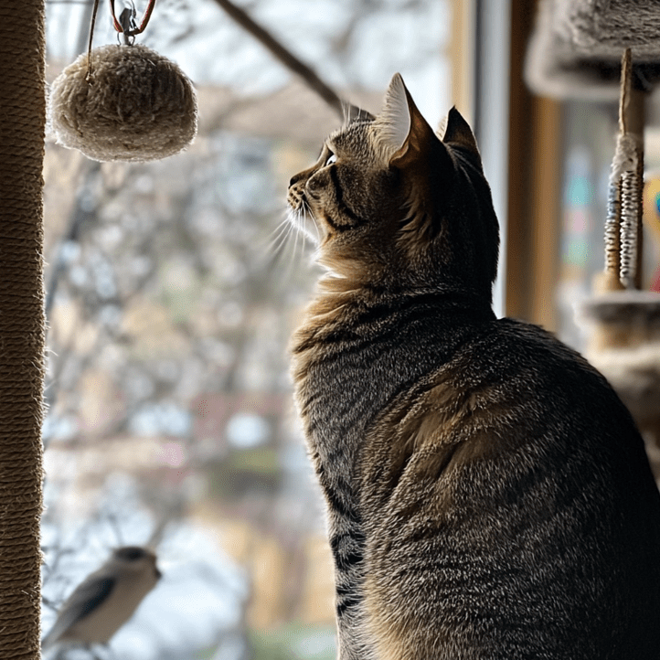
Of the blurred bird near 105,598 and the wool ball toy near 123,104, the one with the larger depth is the blurred bird.
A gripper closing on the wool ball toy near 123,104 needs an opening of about nine centimetres.
